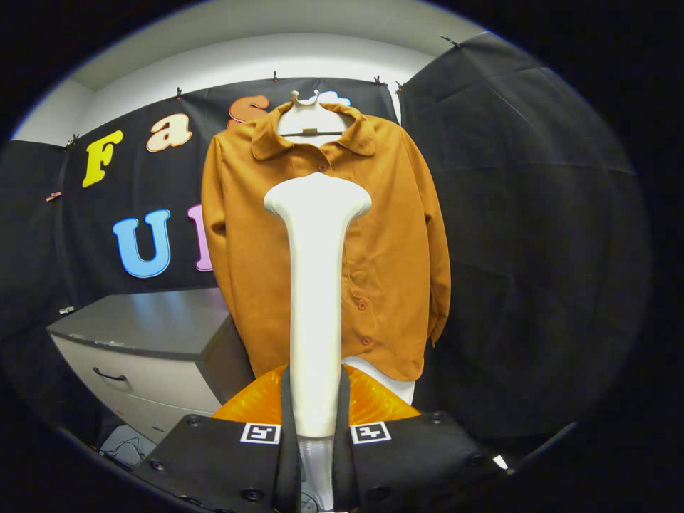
the spot at pixel (191, 313) vs the spot at pixel (151, 183) nearer camera: The spot at pixel (191, 313).
depth to the shirt at (387, 241): 41.1cm.
the grey cabinet at (155, 342) depth from viewpoint: 23.9cm.
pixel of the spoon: Not found.
